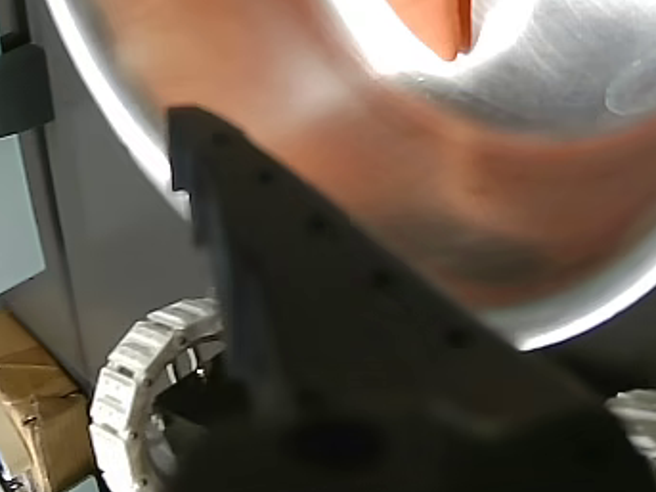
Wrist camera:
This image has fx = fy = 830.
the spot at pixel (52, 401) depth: 65.4cm
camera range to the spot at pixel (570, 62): 24.1cm
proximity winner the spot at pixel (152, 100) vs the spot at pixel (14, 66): the spot at pixel (152, 100)
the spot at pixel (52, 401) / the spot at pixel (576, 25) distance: 55.4cm
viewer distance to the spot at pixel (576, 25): 23.5cm
